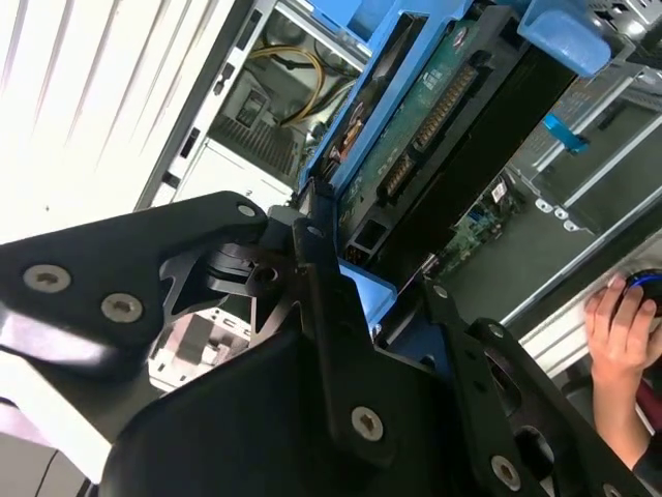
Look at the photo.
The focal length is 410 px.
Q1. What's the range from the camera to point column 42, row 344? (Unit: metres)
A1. Around 0.061 m.

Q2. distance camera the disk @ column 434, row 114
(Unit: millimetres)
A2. Around 113 mm.

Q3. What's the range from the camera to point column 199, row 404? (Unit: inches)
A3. Around 2.4 in.

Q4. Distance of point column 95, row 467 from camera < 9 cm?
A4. Yes.

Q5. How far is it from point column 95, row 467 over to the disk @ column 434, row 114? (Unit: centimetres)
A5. Around 10.8 cm.

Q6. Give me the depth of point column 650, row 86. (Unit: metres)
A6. Around 0.329 m.

